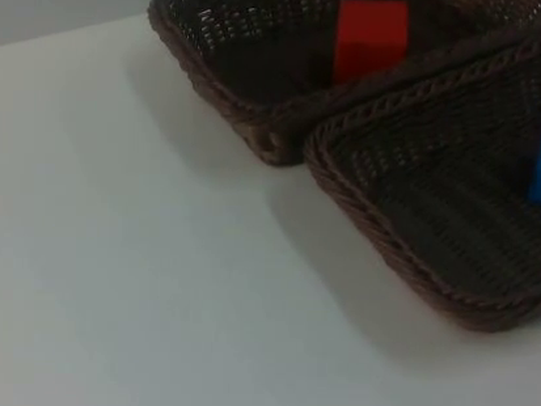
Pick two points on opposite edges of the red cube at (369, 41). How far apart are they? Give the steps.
True span ≈ 5.1 cm
Endpoints: (335, 41), (408, 41)
Span in pixels = 408 - 335 = 73 px
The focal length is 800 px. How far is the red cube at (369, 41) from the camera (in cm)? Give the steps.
Depth = focal length * true span / span in pixels = 800 * 5.1 / 73 = 55.9 cm
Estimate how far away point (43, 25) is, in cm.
72.8
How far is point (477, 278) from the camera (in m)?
0.493
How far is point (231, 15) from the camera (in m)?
0.657
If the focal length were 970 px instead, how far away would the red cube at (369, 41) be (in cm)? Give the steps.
Depth = focal length * true span / span in pixels = 970 * 5.1 / 73 = 67.8 cm
